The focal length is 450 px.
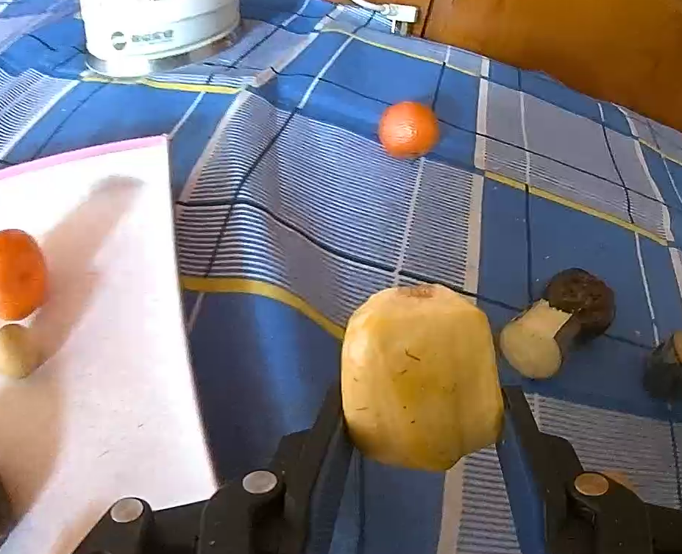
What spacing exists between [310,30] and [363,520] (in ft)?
1.36

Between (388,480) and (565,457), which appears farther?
(388,480)

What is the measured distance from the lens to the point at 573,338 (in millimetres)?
190

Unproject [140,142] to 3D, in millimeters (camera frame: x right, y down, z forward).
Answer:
(-113, -72, 223)

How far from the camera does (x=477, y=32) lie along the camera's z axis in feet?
1.42

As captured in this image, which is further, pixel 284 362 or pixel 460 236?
pixel 460 236

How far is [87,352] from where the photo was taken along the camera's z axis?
17.9cm

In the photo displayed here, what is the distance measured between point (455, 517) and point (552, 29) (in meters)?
0.48

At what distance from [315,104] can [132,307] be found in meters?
0.19

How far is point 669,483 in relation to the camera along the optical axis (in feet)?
0.56

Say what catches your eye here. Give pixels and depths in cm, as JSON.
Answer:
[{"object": "peeled yellow chunk", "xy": [422, 375], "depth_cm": 9.5}, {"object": "tray", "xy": [132, 353], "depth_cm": 18.3}]

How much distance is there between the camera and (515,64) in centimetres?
44.9

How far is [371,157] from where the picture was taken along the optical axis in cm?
28.6

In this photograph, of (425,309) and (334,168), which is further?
(334,168)

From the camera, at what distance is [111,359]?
7.05 inches

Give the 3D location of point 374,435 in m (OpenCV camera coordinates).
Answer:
(0.007, 0.036, 0.097)

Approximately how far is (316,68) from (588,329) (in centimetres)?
27.9

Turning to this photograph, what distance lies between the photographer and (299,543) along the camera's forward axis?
0.07 metres
